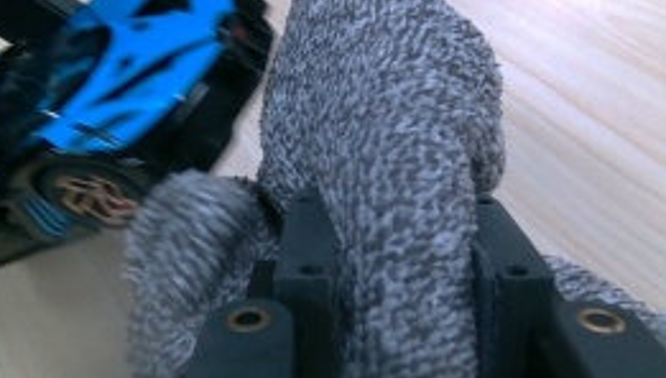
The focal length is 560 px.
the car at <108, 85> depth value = 120 mm
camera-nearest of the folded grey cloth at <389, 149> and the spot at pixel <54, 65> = the folded grey cloth at <389, 149>
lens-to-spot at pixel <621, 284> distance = 177 mm
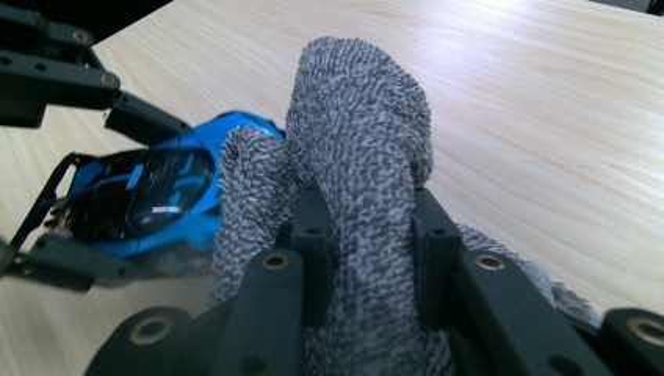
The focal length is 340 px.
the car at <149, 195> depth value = 135 mm
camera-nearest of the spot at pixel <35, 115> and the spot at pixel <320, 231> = the spot at pixel <320, 231>
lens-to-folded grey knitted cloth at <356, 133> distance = 87 mm
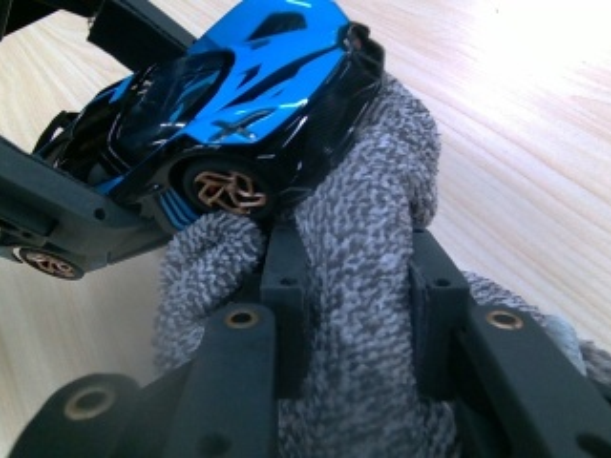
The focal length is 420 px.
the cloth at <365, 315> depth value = 75 mm
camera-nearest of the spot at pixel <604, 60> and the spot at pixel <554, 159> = the spot at pixel <554, 159>
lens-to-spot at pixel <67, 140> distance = 126 mm
